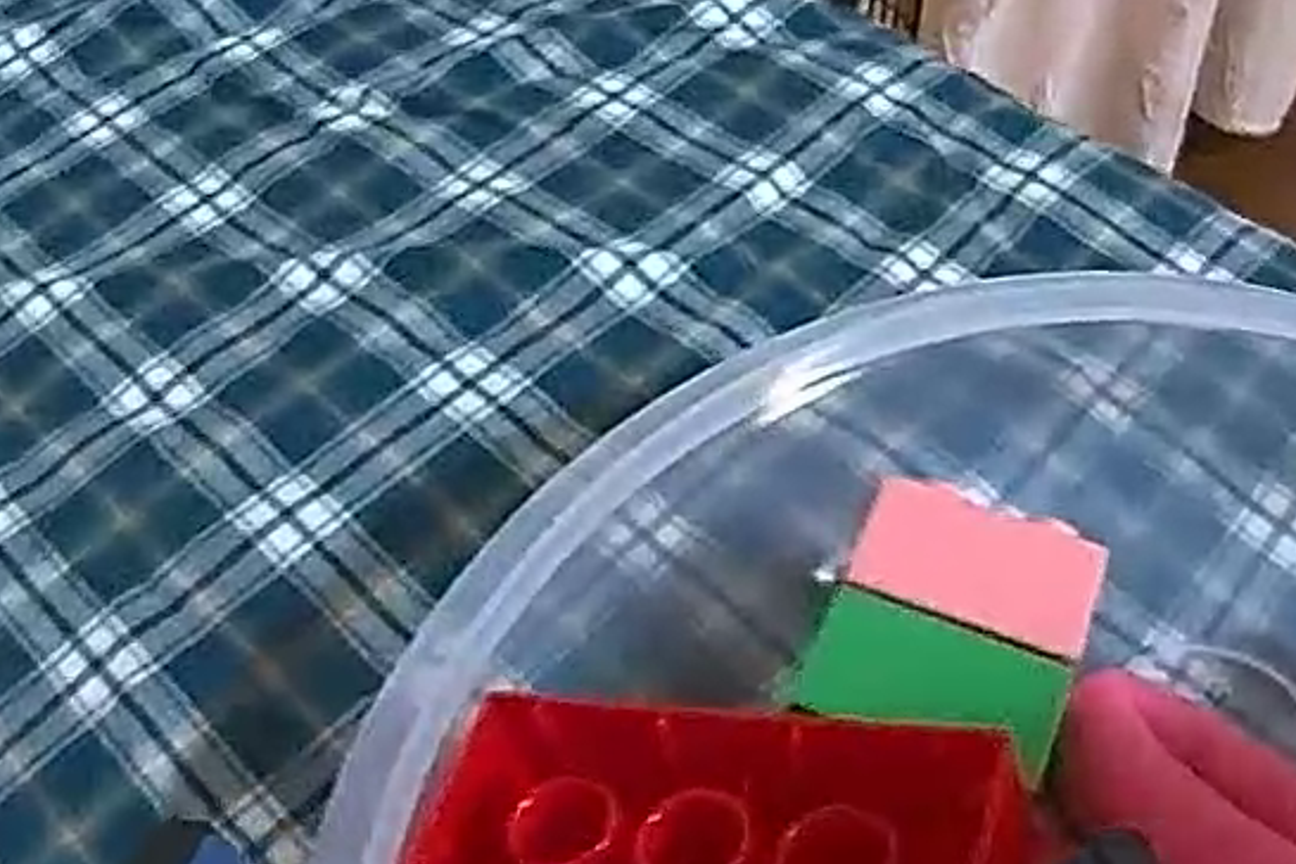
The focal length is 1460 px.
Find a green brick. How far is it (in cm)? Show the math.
Position in the image: (903, 668)
Edges: (813, 644), (1057, 721)
Apparent span = √((1057 − 813)² + (721 − 644)²) = 256 px
Physical span ≈ 3.1 cm
Depth = focal length × physical span / apparent span = 1460 × 3.1 / 256 = 17.7 cm
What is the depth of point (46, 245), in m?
0.267
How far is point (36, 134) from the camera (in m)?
0.289
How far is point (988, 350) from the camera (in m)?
0.210
